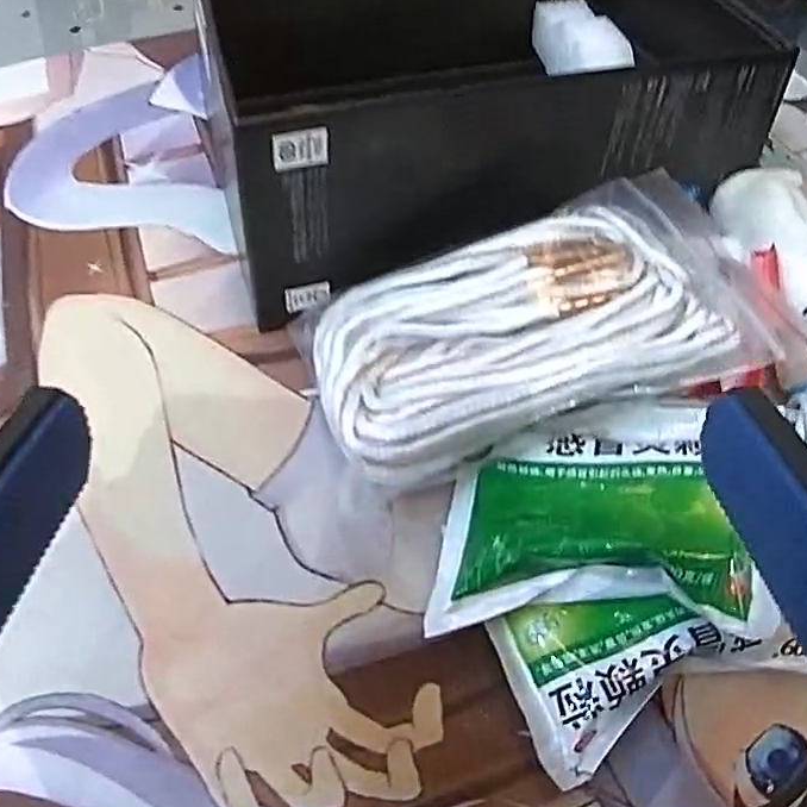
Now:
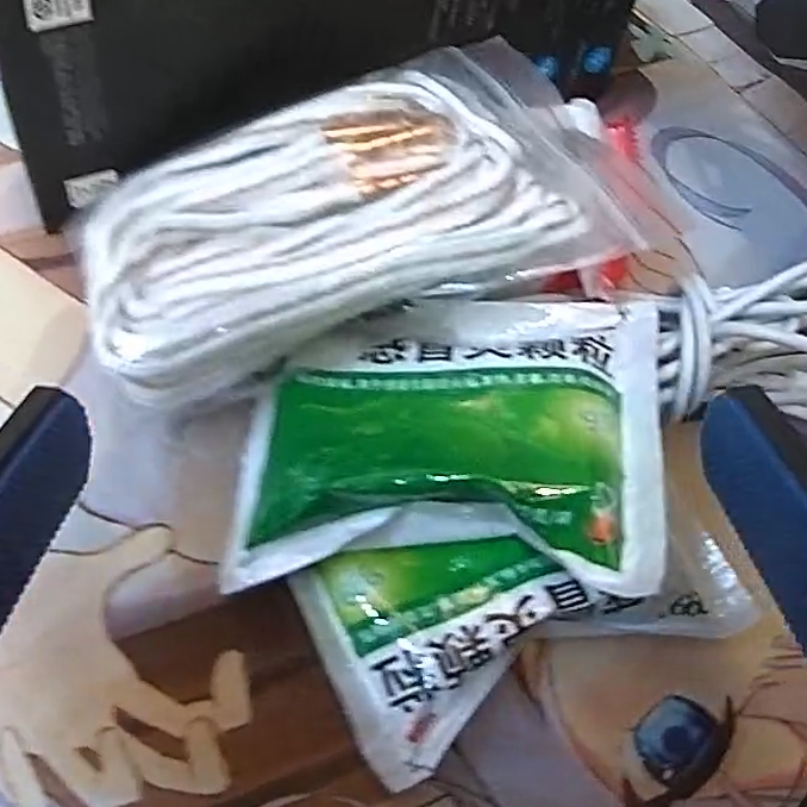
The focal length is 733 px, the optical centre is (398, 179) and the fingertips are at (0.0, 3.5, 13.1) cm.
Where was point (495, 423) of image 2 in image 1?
[656, 504]
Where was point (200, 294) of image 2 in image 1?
[432, 394]
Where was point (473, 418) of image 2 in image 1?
[638, 500]
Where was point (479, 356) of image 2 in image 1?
[644, 451]
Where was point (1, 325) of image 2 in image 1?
[225, 412]
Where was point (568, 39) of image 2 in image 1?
[713, 167]
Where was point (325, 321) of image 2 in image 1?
[531, 418]
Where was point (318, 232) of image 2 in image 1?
[527, 344]
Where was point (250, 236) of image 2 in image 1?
[468, 344]
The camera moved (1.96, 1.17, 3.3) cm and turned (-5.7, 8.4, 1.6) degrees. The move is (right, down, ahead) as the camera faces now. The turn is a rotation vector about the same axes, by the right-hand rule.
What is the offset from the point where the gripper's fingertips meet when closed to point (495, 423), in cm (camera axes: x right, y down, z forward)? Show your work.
In image 1: (656, 504)
Lens distortion: too large to triangulate
Depth ≈ 12.1 cm
Right of the camera ≈ 1.7 cm
Down from the camera ≈ 4.2 cm
From the fingertips = (right, down, depth) − fingertips = (1.7, 4.2, 12.1) − (0.0, 3.5, 13.1) = (1.7, 0.7, -1.0) cm
If I closed now, would that point be between the fingertips? yes
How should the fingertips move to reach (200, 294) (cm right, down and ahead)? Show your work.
In image 1: (432, 394)
Lens distortion: small
Corrected for the turn = (432, 394) rotated by (5.7, -8.4, -1.6) degrees = (330, 318)
Disparity in x = 330 − 200 = 130 px
Pixels from centre = 330 − 398 = -68 px
Depth = (focal length × move right − pixels from centre × move ahead) / disparity = (733 × 1.96 − (-68) × 3.3) / 130 = (1436.68 − (-224.4)) / 130 = 1661.08 / 130 = 12.8 cm
Right of the camera ≈ -3.6 cm
Down from the camera ≈ 2.1 cm
From the fingertips = (right, down, depth) − fingertips = (-3.6, 2.1, 12.8) − (0.0, 3.5, 13.1) = (-3.6, -1.4, -0.3) cm
If I closed now, would that point be between the fingertips? maybe
